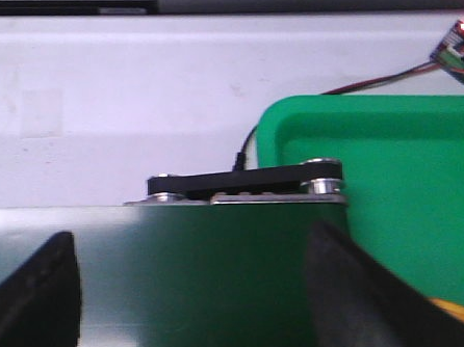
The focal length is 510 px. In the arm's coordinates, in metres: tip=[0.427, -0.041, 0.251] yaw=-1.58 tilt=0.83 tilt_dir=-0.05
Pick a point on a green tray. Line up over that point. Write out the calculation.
Green tray: at (434, 163)
Spot straight below the gripper: (189, 334)
Gap right in the image ≈ 0.181 m
Gap up in the image ≈ 0.119 m
Image right, in the arm's axes = (cos(yaw), sin(yaw)) = (cos(-1.58), sin(-1.58)) = (-0.009, -1.000)
Image up, in the arm's axes = (-sin(yaw), cos(yaw)) = (1.000, -0.009)
Move = gap right * image right + gap up * image up = 0.181 * (-0.009, -1.000) + 0.119 * (1.000, -0.009) = (0.117, -0.182) m
Target = tip + move = (0.427, -0.041) + (0.117, -0.182) = (0.544, -0.223) m
Length of the move = sqrt(0.117^2 + (-0.182)^2) = 0.216 m
Lined up before the move (within 0.02 m)? 0.216 >= 0.02, so no
